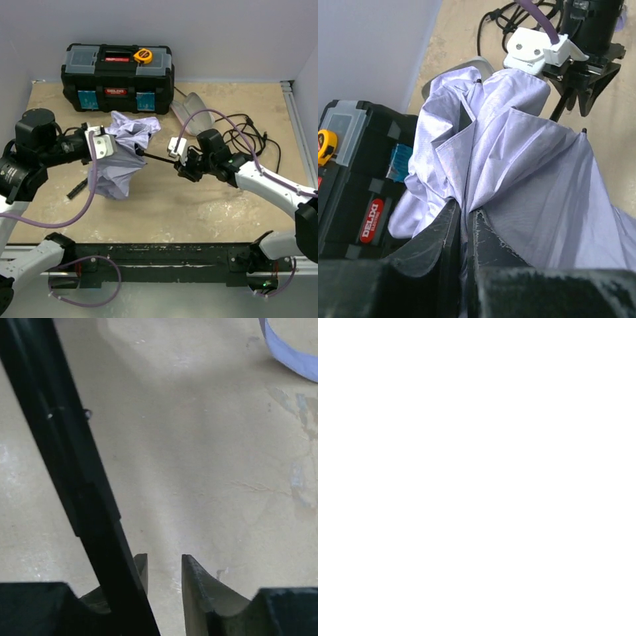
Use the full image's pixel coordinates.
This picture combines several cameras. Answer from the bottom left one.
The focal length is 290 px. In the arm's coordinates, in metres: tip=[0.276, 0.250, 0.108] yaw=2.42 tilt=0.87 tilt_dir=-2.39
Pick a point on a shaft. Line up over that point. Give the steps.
Shaft: pixel (75, 477)
Going straight down, the gripper lands at: (151, 538)
Error right in the image ≈ -0.028 m
Error up in the image ≈ 0.026 m
Image right, in the arm's axes = (cos(yaw), sin(yaw)) = (cos(2.42), sin(2.42)) = (-0.751, 0.661)
Image up, in the arm's axes = (-sin(yaw), cos(yaw)) = (-0.661, -0.751)
Move = error right × image right + error up × image up = -0.028 × (-0.751, 0.661) + 0.026 × (-0.661, -0.751) = (0.004, -0.038) m
New position = tip + move = (0.276, 0.250) + (0.004, -0.038) = (0.280, 0.212) m
Distance to move = √(0.004² + (-0.038)²) = 0.038 m
Lined up to begin with (within 0.02 m)? 0.038 ≥ 0.02, so no
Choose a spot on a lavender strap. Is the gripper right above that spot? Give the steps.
Lavender strap: pixel (307, 361)
Going straight down, the gripper lands at: (151, 538)
Error right in the image ≈ 0.155 m
Error up in the image ≈ 0.170 m
Image right, in the arm's axes = (cos(yaw), sin(yaw)) = (cos(2.42), sin(2.42)) = (-0.751, 0.661)
Image up, in the arm's axes = (-sin(yaw), cos(yaw)) = (-0.661, -0.751)
Move = error right × image right + error up × image up = 0.155 × (-0.751, 0.661) + 0.170 × (-0.661, -0.751) = (-0.229, -0.025) m
New position = tip + move = (0.276, 0.250) + (-0.229, -0.025) = (0.047, 0.225) m
Distance to move = √((-0.229)² + (-0.025)²) = 0.230 m
Lined up (within 0.02 m)? 0.230 ≥ 0.02, so no
